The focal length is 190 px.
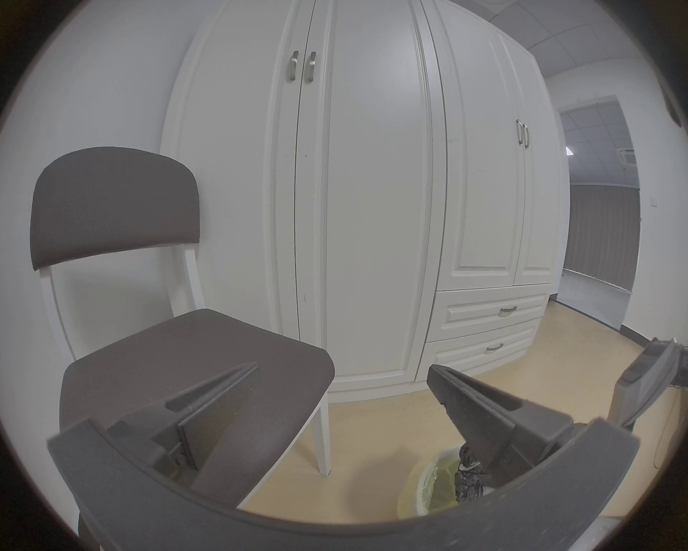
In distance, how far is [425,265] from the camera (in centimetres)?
49.5

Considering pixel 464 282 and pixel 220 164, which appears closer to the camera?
pixel 220 164

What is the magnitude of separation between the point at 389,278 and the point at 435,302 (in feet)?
0.588

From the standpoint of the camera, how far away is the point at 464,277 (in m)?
0.523

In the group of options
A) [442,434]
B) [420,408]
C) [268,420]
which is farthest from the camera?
[420,408]

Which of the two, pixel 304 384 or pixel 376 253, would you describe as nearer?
pixel 304 384

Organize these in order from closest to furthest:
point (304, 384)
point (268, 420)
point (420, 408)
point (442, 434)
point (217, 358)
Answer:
point (268, 420)
point (304, 384)
point (217, 358)
point (442, 434)
point (420, 408)

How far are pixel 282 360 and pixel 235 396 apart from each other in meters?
0.191

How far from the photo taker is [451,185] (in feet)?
1.449

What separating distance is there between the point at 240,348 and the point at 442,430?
26.69 inches

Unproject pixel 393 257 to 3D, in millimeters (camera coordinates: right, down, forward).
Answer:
(131, -49, 475)

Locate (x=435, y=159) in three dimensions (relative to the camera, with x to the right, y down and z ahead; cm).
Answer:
(24.6, -31.5, 41.6)

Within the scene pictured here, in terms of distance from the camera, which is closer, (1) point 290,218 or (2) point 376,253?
(1) point 290,218

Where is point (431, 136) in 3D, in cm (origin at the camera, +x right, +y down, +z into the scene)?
(23.5, -37.5, 39.8)

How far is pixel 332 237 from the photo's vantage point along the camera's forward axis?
0.440 metres

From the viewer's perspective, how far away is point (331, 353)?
535mm

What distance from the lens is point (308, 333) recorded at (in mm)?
503

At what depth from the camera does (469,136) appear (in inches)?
15.93

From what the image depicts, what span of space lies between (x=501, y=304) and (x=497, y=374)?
41.0 centimetres

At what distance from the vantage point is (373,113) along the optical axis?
36.7 centimetres

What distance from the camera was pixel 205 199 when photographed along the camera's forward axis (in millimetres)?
372

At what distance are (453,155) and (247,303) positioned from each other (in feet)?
2.304

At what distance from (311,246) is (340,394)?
1.711 ft
